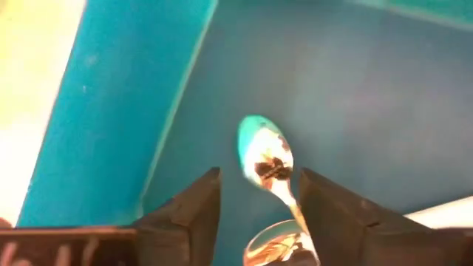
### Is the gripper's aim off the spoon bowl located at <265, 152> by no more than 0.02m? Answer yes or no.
yes

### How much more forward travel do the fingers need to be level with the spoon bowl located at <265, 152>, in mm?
11

